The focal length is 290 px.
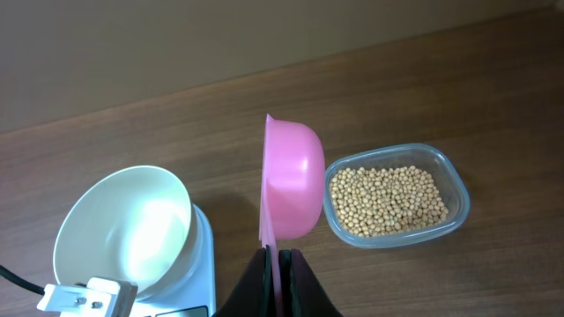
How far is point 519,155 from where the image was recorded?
414 mm

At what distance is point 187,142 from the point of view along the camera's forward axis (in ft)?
1.720

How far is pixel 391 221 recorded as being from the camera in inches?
13.15

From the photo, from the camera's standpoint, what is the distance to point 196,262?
1.200 feet

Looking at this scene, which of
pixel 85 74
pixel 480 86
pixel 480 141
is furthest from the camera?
pixel 85 74

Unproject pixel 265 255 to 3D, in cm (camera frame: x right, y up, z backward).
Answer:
(-0.4, -2.9, -8.5)

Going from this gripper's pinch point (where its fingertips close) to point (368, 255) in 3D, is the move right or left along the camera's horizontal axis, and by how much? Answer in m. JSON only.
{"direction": "right", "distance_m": 0.117}

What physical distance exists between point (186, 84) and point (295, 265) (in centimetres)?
58.1

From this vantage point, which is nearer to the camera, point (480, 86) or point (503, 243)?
point (503, 243)

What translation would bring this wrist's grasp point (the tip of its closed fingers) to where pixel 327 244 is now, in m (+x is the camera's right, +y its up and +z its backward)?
(0.066, -0.083, -0.293)

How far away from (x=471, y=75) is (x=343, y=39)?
0.243 meters

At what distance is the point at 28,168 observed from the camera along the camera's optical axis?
55.1 cm

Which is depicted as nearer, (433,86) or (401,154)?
(401,154)

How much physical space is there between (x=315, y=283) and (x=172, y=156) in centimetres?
48.7

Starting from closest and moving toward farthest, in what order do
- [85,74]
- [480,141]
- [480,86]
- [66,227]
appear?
1. [66,227]
2. [480,141]
3. [480,86]
4. [85,74]

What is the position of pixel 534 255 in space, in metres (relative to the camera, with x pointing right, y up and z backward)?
(0.309, -0.119, -0.343)

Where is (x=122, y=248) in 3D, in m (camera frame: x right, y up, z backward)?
(-0.212, -0.124, -0.386)

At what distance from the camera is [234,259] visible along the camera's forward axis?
15.58 inches

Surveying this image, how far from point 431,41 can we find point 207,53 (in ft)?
1.458

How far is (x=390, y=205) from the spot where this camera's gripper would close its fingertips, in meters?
0.297

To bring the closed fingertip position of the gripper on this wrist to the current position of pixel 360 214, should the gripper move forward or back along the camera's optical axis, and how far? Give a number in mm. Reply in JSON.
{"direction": "forward", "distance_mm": 244}

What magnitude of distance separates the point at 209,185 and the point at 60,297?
0.813 ft

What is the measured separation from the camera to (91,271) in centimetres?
34.9

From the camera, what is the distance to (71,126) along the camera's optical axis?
59.8 cm

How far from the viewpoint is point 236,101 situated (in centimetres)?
56.0

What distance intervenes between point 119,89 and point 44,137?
193mm
